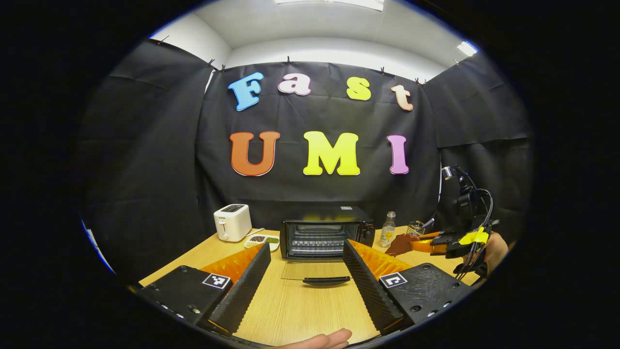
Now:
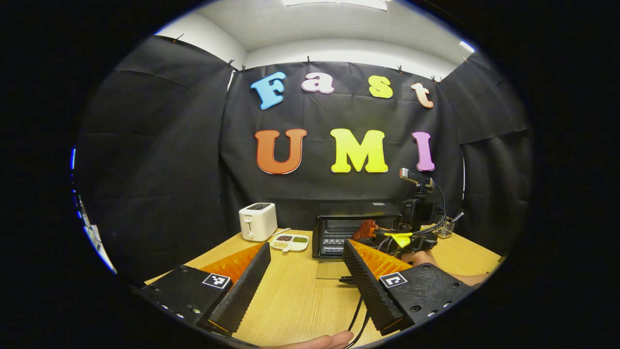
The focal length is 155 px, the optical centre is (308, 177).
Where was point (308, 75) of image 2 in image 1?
[286, 76]
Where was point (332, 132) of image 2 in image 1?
[305, 134]
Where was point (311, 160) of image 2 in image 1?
[283, 162]
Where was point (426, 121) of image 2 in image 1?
[403, 124]
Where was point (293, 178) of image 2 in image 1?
[266, 180]
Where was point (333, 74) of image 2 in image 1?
[311, 75]
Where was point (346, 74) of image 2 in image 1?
[324, 75]
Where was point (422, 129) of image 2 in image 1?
[398, 132]
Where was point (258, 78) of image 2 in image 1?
[236, 79]
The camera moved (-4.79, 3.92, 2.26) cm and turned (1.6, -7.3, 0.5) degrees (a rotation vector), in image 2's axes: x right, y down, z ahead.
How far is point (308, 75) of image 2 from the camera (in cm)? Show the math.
In image 1: (286, 76)
Lens distortion: too large to triangulate
Estimated depth ≈ 88.0 cm
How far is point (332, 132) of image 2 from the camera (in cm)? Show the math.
In image 1: (305, 134)
Lens distortion: too large to triangulate
Estimated depth ≈ 86.7 cm
